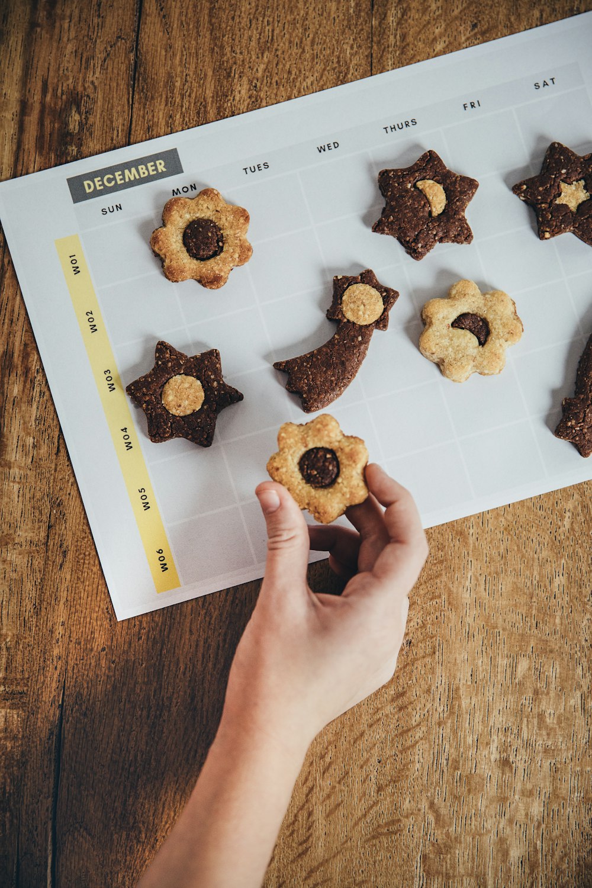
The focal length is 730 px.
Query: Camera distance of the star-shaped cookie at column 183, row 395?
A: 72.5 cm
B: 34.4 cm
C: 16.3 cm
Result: B
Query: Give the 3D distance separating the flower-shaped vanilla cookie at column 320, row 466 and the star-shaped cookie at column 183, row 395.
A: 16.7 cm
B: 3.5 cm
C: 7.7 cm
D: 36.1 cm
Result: C
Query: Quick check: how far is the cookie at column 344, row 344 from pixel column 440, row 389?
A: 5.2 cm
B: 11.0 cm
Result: A
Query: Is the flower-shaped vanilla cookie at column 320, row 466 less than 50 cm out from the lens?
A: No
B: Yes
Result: B
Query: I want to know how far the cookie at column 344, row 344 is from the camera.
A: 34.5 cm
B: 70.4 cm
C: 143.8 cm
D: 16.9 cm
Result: A
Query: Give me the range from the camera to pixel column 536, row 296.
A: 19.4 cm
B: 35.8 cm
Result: B
